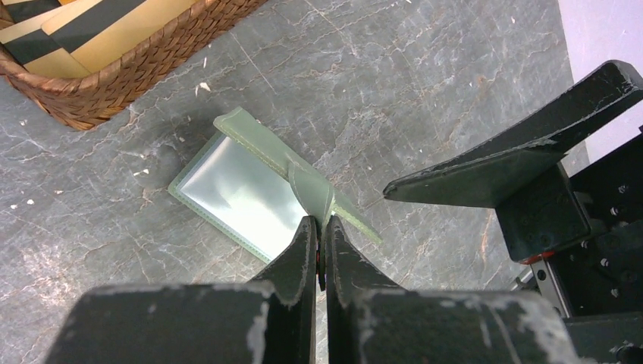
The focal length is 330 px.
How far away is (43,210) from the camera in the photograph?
18.7 centimetres

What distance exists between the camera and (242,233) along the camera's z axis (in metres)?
0.25

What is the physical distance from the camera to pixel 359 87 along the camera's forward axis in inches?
12.09

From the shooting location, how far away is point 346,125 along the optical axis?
11.76 inches

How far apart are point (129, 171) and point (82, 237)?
0.156 ft

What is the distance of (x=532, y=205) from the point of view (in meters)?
0.18

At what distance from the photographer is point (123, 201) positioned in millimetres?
208

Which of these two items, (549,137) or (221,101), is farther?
(221,101)

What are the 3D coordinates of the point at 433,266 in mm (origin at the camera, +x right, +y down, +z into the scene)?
(115, 90, 354)

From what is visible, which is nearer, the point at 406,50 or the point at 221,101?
the point at 221,101

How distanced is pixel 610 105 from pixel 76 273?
290 mm

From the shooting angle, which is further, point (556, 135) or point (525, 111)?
point (525, 111)

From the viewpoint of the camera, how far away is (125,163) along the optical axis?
209mm

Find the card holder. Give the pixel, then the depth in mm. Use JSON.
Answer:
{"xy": [235, 193], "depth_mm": 240}

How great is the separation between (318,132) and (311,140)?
0.036 feet

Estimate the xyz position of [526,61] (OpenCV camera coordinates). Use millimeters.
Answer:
(286, -173, 465)

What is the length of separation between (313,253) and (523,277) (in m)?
0.45

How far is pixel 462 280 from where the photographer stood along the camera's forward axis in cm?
38.0
